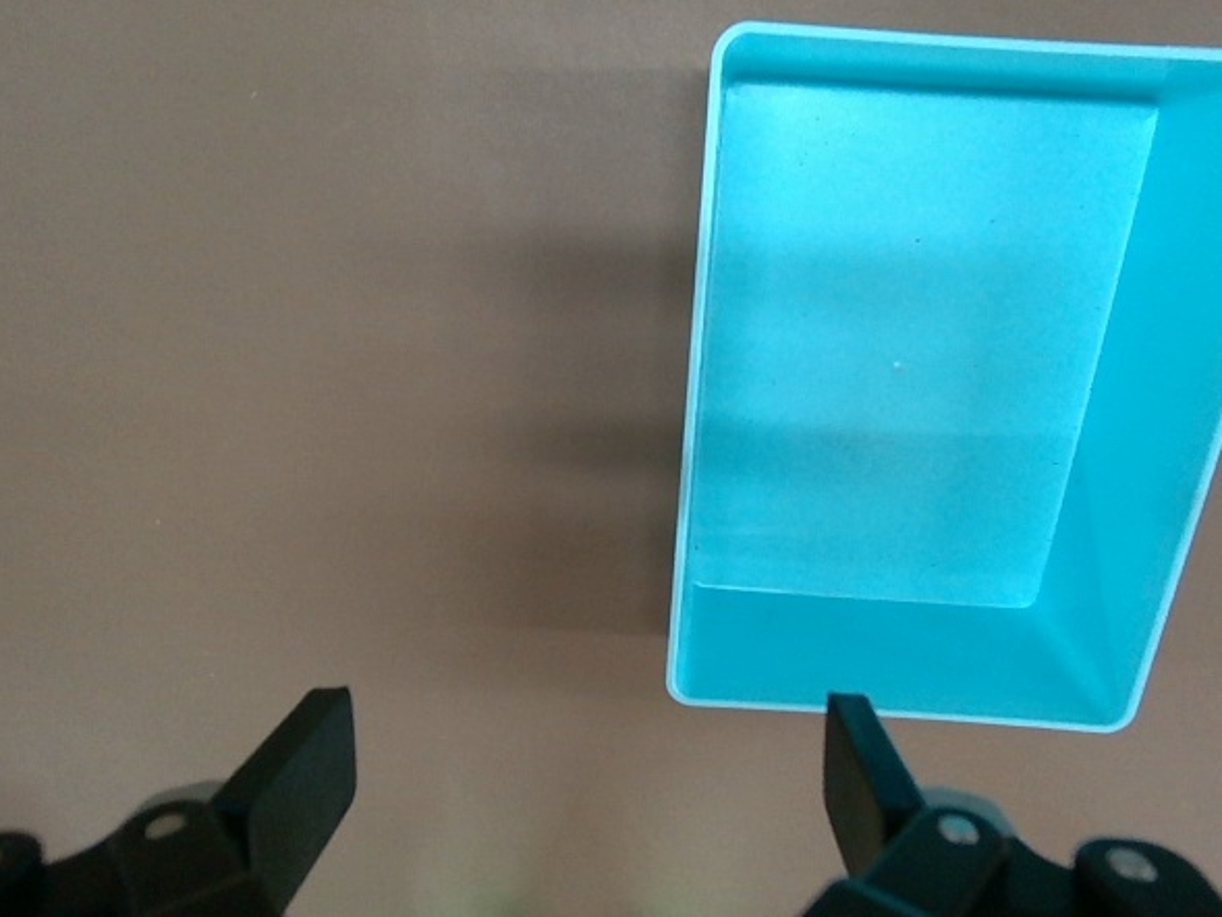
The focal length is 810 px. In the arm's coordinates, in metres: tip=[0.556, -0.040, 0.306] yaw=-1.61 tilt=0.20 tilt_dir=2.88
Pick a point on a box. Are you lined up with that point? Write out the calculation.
Box: pixel (1206, 339)
Where the gripper would land: (649, 361)
Gap right in the image: about 0.258 m
Gap up in the image: about 0.028 m
Image right, in the arm's axes = (cos(yaw), sin(yaw)) = (cos(-1.61), sin(-1.61)) = (-0.039, -0.999)
Image up, in the arm's axes = (-sin(yaw), cos(yaw)) = (0.999, -0.039)
Move = gap right * image right + gap up * image up = 0.258 * (-0.039, -0.999) + 0.028 * (0.999, -0.039) = (0.018, -0.259) m
New position = tip + move = (0.556, -0.040) + (0.018, -0.259) = (0.574, -0.299) m
Length of the move = sqrt(0.018^2 + (-0.259)^2) = 0.260 m
Lined up (within 0.02 m)? 0.260 >= 0.02, so no
